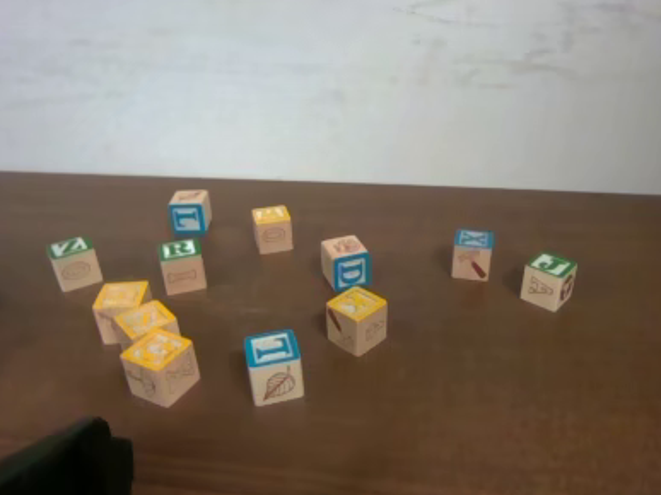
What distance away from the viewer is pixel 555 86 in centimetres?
54.3

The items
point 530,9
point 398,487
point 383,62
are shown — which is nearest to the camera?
point 398,487

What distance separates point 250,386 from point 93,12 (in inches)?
17.36

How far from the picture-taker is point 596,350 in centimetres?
36.4

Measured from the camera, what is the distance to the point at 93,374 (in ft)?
1.225

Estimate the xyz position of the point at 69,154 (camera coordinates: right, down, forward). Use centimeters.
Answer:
(-29.9, -10.7, 67.2)

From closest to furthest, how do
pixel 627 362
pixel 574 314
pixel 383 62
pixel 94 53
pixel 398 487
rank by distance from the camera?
pixel 398 487 < pixel 627 362 < pixel 574 314 < pixel 383 62 < pixel 94 53

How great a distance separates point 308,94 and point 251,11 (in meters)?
0.097

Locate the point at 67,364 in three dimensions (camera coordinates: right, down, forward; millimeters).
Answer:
(-172, 77, 384)

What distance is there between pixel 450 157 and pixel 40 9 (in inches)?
17.65

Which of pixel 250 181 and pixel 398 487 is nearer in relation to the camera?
pixel 398 487

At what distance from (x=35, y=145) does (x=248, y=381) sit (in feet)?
1.547

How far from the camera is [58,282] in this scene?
47.5 cm

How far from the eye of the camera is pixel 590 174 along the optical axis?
22.96 inches

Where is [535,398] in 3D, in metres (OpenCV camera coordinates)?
(0.127, 0.093, 0.330)

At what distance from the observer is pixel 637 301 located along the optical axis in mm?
411

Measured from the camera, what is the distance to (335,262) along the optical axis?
0.432 metres

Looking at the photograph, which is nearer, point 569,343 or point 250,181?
point 569,343

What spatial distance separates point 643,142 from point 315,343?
0.419 metres

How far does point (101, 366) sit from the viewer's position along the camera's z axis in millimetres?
380

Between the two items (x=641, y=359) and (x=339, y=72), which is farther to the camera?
(x=339, y=72)

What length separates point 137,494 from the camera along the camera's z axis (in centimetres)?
29.1

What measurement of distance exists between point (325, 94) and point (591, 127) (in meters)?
0.283
